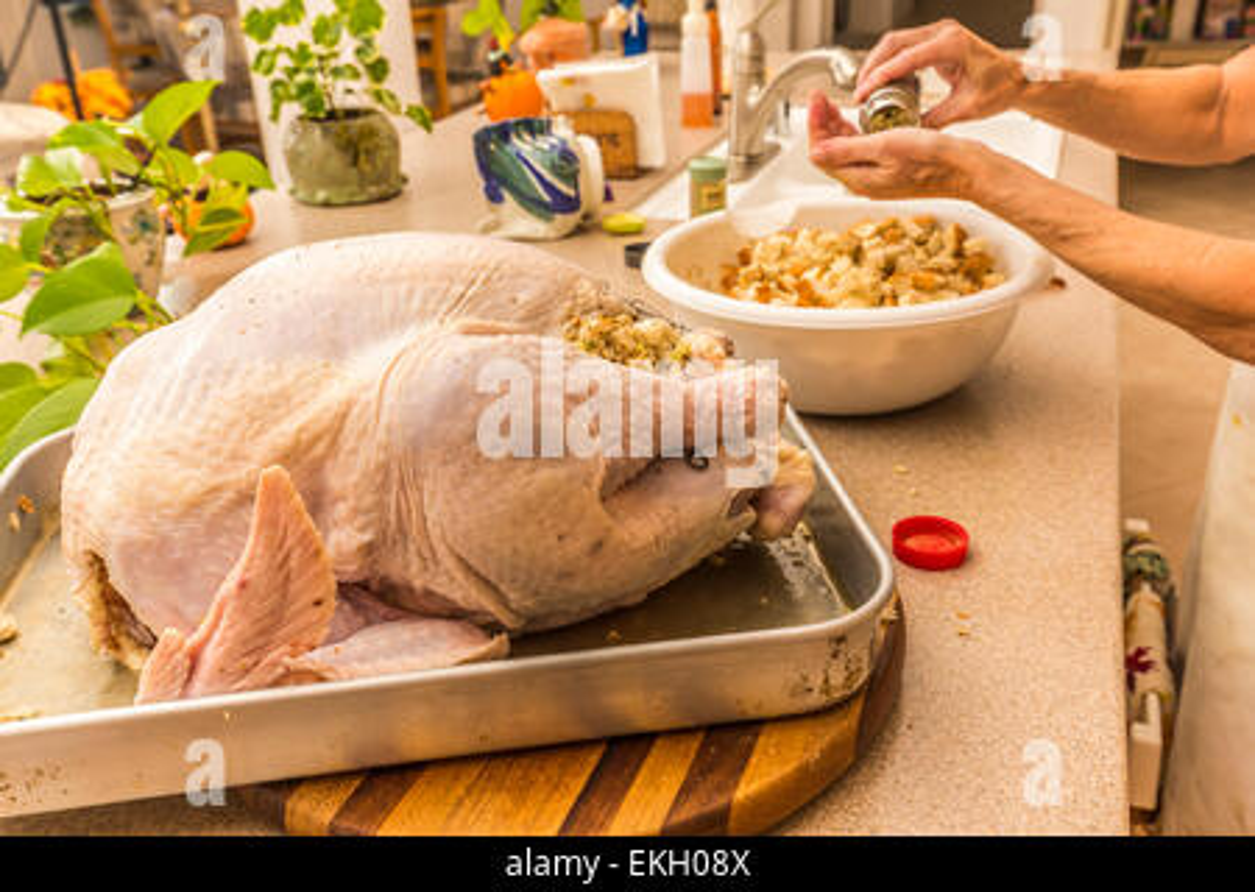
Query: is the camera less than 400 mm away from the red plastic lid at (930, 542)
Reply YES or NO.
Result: NO.
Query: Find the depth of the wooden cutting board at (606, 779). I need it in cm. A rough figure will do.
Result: 75 cm.
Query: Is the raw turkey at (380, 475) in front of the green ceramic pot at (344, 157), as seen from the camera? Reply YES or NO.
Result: YES.
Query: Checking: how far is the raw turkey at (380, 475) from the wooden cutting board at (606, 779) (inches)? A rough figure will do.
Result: 8 in.
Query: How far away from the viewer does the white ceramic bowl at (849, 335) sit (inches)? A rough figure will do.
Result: 39 in.
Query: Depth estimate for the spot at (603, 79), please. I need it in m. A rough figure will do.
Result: 1.65 m.
